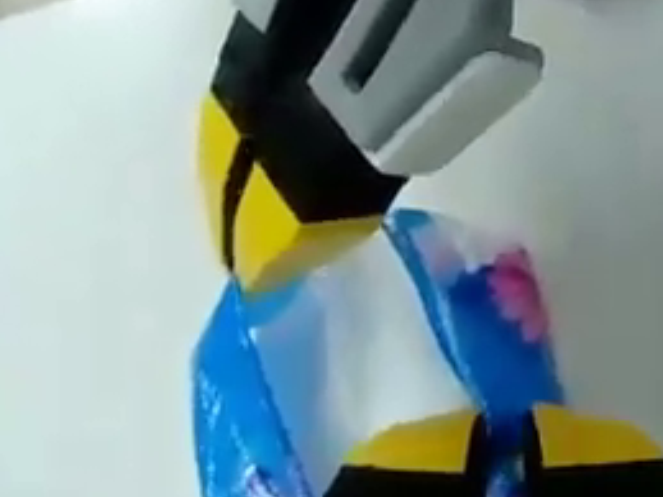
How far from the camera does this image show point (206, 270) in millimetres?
231

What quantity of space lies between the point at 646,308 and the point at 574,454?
122 mm

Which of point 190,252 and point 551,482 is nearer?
point 551,482

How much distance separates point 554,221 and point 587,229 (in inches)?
0.56

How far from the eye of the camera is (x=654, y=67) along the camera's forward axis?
0.240 meters

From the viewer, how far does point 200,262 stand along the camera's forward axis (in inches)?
9.22

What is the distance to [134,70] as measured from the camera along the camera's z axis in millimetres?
329

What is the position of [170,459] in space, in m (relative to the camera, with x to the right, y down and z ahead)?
(-0.066, 0.080, 0.191)

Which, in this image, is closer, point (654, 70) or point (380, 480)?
point (380, 480)

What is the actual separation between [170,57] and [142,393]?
0.703ft

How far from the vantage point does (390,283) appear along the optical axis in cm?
20.7

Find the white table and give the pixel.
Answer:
[1,329]

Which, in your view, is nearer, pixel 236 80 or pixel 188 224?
pixel 236 80

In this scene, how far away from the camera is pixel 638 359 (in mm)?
168

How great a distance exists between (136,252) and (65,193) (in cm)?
7.5

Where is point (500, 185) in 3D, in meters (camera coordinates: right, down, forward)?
(0.072, -0.027, 0.222)

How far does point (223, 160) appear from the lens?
12.6 centimetres

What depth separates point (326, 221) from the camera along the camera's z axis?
0.109m
